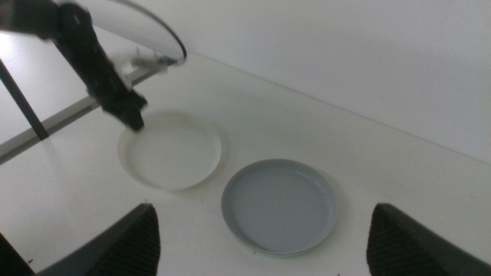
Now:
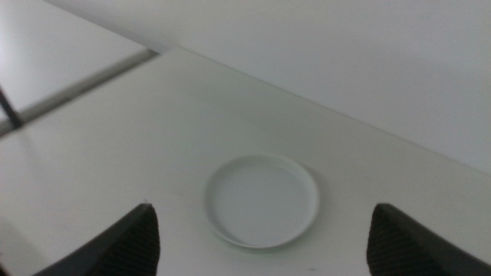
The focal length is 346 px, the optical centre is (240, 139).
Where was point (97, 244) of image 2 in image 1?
on the gripper
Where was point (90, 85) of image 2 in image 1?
hidden
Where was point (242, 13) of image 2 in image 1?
[257, 18]
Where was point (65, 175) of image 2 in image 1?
[88, 183]
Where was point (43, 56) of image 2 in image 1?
[63, 65]
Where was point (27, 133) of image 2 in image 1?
[50, 140]
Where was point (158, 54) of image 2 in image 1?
[173, 60]
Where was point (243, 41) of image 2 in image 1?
[259, 46]
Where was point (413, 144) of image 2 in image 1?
[435, 145]
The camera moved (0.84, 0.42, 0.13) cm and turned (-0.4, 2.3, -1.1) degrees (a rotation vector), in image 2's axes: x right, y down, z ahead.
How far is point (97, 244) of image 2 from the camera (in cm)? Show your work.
Same point in image 1: it moves with the camera, so can't triangulate
Estimated depth ≈ 8.8 cm
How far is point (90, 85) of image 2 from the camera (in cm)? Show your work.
Same point in image 1: hidden, so can't triangulate
Estimated depth ≈ 84.7 cm
